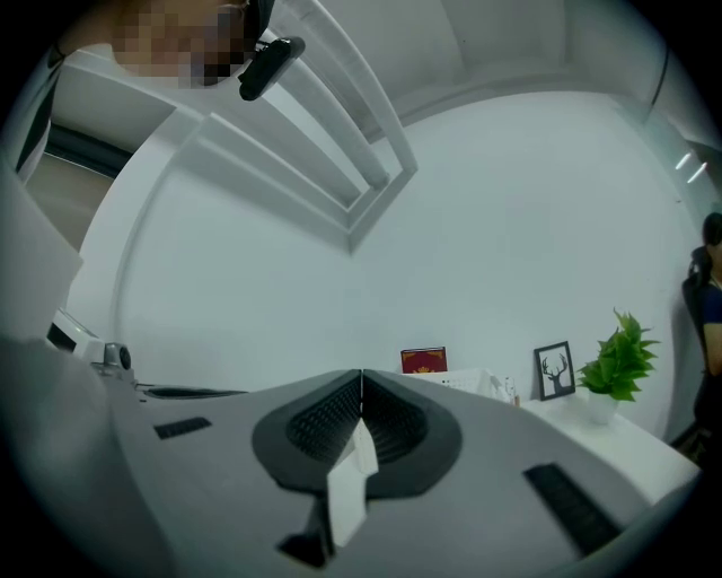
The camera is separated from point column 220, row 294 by 15.4 inches.
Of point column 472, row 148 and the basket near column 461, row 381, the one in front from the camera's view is the basket near column 461, row 381.
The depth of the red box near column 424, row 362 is 23.2 inches.
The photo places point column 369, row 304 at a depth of 34.7 inches.
